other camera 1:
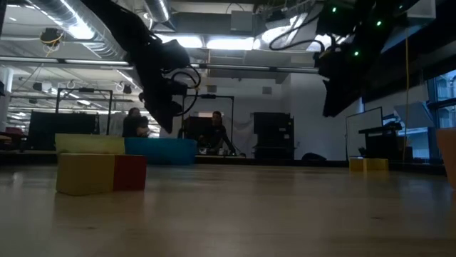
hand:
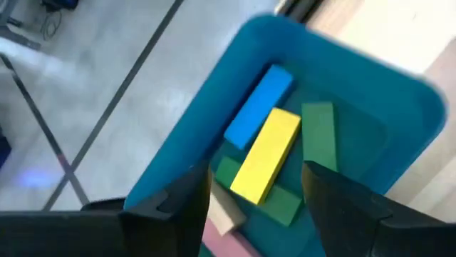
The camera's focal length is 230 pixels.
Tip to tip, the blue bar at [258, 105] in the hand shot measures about 0.076 m.
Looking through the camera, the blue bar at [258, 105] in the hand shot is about 0.198 m away.
